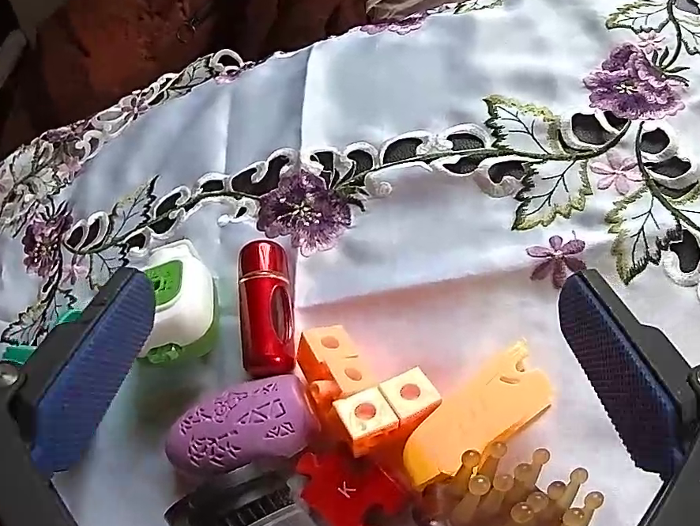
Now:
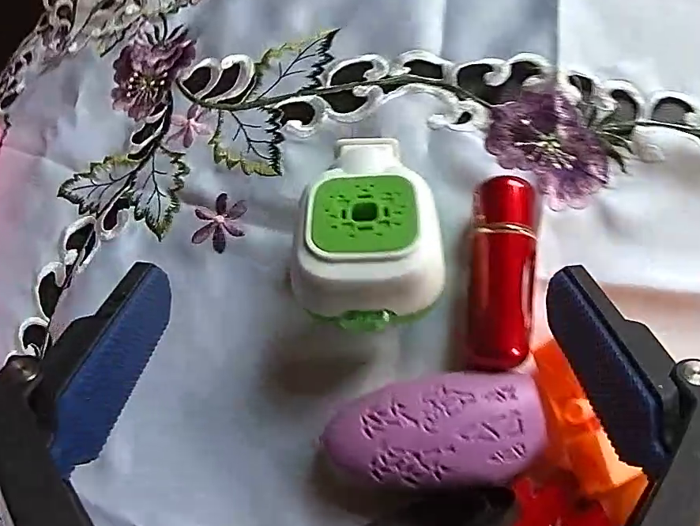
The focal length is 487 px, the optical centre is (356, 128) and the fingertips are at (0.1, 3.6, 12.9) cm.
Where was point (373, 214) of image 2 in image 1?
[157, 286]
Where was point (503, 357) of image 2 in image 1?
[268, 365]
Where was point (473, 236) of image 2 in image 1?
[240, 288]
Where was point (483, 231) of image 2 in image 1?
[242, 281]
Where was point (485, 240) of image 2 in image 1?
[244, 287]
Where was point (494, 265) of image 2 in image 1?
[250, 302]
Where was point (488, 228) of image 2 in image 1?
[244, 278]
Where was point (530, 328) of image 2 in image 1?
[288, 341]
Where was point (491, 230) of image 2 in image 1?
[245, 279]
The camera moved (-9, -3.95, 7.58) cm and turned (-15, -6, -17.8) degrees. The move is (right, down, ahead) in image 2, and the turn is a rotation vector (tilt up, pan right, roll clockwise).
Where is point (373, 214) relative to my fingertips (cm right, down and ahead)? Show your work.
Same point in image 1: (157, 286)
Lens distortion: too large to triangulate
Estimated depth ≈ 16.3 cm
Right of the camera = (x - centre x) × depth / focal length = (373 - 356) × 16.3 / 487 = 0.6 cm
Down from the camera = (y - centre y) × depth / focal length = (214 - 128) × 16.3 / 487 = 2.9 cm
Offset = (right, down, depth) - fingertips = (0.6, 2.9, 16.3) - (0.1, 3.6, 12.9) = (0.5, -0.7, 3.4) cm
If I closed now, would that point be between the fingertips? no
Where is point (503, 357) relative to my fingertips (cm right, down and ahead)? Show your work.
Same point in image 1: (268, 365)
Lens distortion: too large to triangulate
Estimated depth ≈ 14.7 cm
Right of the camera ≈ 5.0 cm
Down from the camera ≈ 7.8 cm
Offset = (right, down, depth) - fingertips = (5.0, 7.8, 14.7) - (0.1, 3.6, 12.9) = (4.9, 4.2, 1.8) cm
If I closed now, would that point be between the fingertips? no
